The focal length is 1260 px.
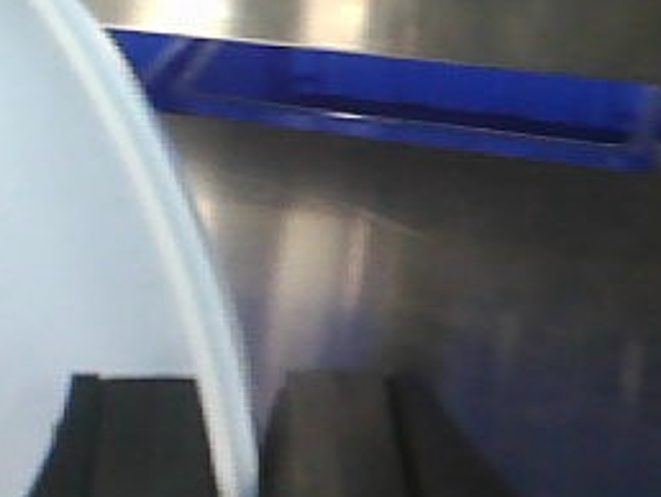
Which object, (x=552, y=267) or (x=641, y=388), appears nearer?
(x=641, y=388)

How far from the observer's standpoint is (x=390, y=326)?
491mm

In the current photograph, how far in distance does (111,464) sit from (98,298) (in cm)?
4.8

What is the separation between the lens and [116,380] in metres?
0.12

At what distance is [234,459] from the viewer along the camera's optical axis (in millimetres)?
104

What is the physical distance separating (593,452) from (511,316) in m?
0.07

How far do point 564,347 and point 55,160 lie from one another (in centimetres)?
35.7

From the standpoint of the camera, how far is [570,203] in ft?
1.80

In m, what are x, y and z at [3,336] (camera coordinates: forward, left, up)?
(0.160, 0.041, -0.011)

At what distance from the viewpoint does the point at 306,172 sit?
579 millimetres

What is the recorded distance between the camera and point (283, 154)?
1.943 feet

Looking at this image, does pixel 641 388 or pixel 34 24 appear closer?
pixel 34 24

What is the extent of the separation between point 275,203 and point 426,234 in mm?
68

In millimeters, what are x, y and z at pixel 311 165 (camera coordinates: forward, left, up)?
(585, 9, 38)

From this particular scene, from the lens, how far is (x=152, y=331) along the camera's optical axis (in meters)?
0.14

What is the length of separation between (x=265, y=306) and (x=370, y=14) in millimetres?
148

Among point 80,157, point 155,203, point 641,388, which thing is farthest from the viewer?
point 641,388

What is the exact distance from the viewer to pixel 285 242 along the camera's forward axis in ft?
1.76

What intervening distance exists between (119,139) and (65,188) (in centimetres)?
3.2

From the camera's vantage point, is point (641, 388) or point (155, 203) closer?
point (155, 203)

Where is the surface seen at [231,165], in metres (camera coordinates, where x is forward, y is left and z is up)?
(0.588, 0.045, 0.038)

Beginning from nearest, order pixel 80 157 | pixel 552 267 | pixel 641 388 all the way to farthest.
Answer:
1. pixel 80 157
2. pixel 641 388
3. pixel 552 267

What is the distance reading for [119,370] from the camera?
147 millimetres
